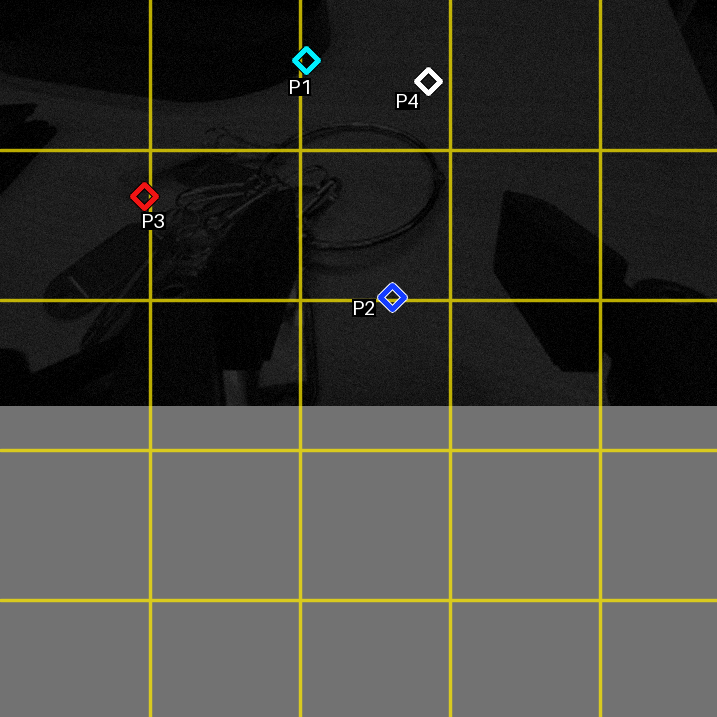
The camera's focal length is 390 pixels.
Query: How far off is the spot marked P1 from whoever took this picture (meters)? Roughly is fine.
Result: 0.26 metres
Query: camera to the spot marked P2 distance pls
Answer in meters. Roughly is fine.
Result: 0.14 metres
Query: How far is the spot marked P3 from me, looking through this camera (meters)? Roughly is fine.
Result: 0.19 metres
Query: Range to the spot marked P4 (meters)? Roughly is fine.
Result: 0.24 metres
